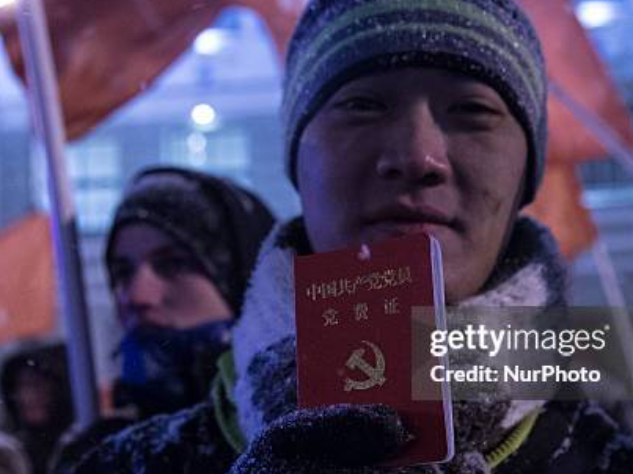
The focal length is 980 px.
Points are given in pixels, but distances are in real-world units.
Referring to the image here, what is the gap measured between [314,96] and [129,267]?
0.62m

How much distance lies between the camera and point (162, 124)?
1.51m

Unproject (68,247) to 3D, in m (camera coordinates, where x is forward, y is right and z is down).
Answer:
(1.26, -0.32, 0.01)

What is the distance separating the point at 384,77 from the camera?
0.79 meters

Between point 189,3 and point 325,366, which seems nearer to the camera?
point 325,366

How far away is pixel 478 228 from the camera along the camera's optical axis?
0.74 meters

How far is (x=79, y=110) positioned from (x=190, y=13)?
27 cm

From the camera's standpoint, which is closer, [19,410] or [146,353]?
[146,353]

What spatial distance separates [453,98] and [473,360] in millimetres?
215

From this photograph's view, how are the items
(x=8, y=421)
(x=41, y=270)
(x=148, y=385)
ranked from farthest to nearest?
(x=41, y=270)
(x=8, y=421)
(x=148, y=385)

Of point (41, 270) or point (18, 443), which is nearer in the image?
point (18, 443)

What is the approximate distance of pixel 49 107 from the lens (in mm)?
1320

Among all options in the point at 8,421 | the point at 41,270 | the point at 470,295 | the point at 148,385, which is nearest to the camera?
the point at 470,295

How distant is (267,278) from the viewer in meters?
0.80

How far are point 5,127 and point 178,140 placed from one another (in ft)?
0.83

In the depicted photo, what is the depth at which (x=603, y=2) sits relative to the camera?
116cm

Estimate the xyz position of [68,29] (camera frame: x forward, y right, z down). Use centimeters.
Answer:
(163, -41, -35)

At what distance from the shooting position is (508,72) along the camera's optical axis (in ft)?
2.65

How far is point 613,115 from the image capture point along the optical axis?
1877 mm

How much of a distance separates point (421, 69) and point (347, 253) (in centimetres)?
27

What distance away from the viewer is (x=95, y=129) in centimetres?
163

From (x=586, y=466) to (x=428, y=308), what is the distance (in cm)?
29

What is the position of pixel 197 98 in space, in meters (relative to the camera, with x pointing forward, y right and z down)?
(1.33, -0.16, -0.19)
